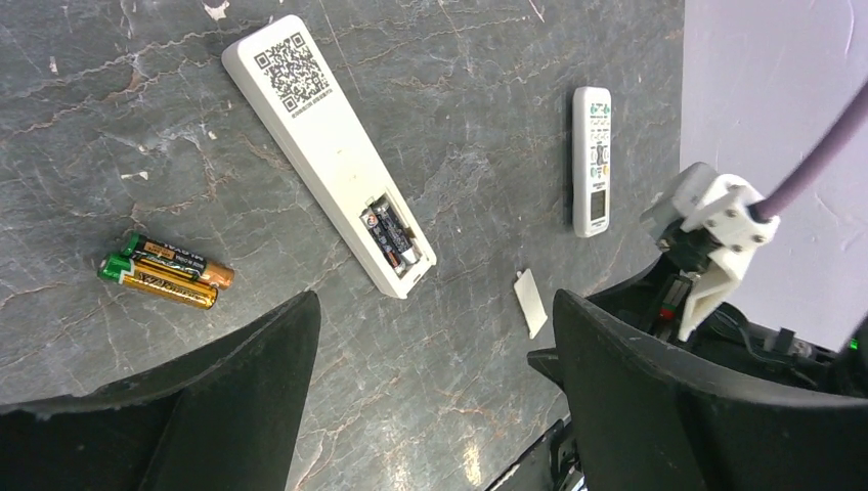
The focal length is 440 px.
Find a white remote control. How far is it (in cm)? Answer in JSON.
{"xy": [592, 97], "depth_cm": 37.9}
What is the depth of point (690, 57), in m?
0.60
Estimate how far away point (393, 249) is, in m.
0.24
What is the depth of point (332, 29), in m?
0.22
